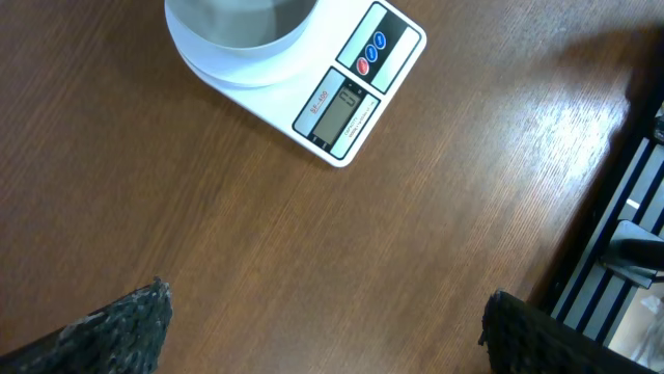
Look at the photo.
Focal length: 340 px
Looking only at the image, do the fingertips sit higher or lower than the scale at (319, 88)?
lower
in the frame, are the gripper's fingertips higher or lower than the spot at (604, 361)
higher
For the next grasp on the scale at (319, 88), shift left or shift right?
left
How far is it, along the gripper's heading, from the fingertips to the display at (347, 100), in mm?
around 241 millimetres
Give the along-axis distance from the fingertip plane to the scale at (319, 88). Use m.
around 0.241 metres
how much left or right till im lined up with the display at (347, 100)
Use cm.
right: 1.3 centimetres
